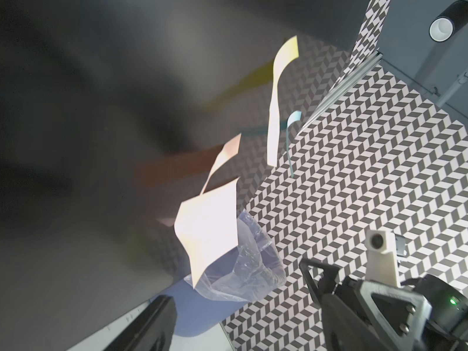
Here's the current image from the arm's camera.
Q1. With respect to the gripper, is the square pink note seen at x=206, y=231 located on the left or on the right? Tell me briefly.
A1. From what I can see, left.

Q2. What forward advance puts the fingertips level with the square pink note seen at x=206, y=231? Answer in a sentence.
A2. That'd be 0.080 m.

